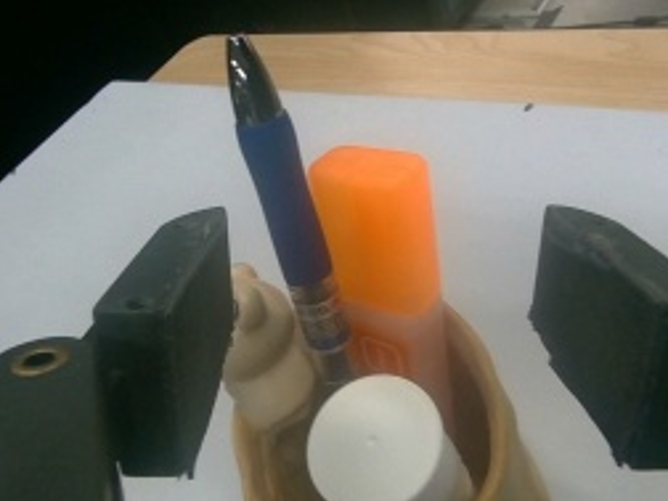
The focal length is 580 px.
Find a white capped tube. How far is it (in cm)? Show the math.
Position in the image: (380, 454)
Opposite edges: (322, 494), (443, 434)
Span in the image = √((443 - 322)² + (494 - 434)²) = 135 px
Physical span ≈ 2.5 cm
Distance = focal length · physical span / span in the image = 580 · 2.5 / 135 = 10.7 cm
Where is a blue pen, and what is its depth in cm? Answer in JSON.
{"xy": [279, 186], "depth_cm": 12.1}
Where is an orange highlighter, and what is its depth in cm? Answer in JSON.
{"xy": [380, 255], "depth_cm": 12.4}
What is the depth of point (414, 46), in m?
0.424
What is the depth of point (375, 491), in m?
0.102
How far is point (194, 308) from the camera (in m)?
0.084
